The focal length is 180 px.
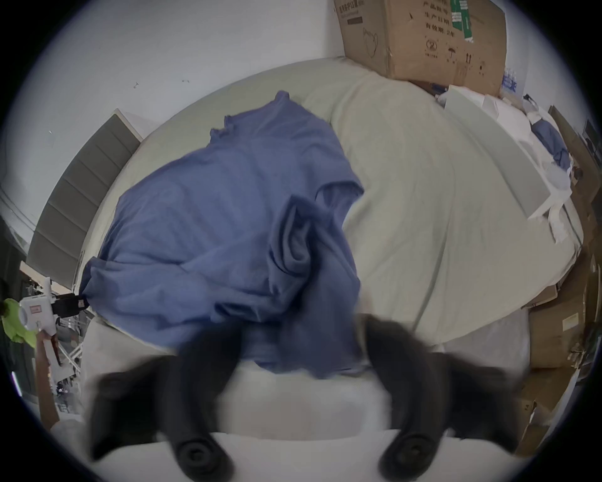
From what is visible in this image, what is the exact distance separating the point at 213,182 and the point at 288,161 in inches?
5.36

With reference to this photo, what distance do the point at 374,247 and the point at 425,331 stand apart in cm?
8.6

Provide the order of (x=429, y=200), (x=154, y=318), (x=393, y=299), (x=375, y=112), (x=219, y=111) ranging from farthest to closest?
1. (x=219, y=111)
2. (x=375, y=112)
3. (x=154, y=318)
4. (x=429, y=200)
5. (x=393, y=299)

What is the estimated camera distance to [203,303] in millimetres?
179

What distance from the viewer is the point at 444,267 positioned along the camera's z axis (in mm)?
125

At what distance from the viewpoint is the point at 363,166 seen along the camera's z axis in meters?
0.19

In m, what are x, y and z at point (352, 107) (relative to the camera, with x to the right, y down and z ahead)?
(0.096, -0.247, 0.261)

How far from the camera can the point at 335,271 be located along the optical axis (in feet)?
0.52

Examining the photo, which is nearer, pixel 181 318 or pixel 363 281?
pixel 363 281

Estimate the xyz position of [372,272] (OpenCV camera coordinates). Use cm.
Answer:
(6.0, 2.6, 14.2)

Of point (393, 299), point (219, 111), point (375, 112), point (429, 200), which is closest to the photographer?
point (393, 299)

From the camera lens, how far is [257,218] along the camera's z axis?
22.4 cm

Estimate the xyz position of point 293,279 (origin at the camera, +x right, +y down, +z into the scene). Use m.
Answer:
(-0.007, 0.036, 0.168)

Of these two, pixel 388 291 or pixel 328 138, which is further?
pixel 328 138

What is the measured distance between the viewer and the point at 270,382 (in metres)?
0.12

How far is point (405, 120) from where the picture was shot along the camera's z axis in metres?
0.22

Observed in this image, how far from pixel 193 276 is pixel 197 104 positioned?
38.79 inches

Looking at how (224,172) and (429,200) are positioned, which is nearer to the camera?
(429,200)

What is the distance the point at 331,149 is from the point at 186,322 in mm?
312

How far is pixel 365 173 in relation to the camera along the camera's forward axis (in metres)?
0.19

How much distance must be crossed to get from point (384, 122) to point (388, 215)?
185 millimetres

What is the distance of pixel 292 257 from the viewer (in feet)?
0.56

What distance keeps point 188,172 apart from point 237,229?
0.20 metres
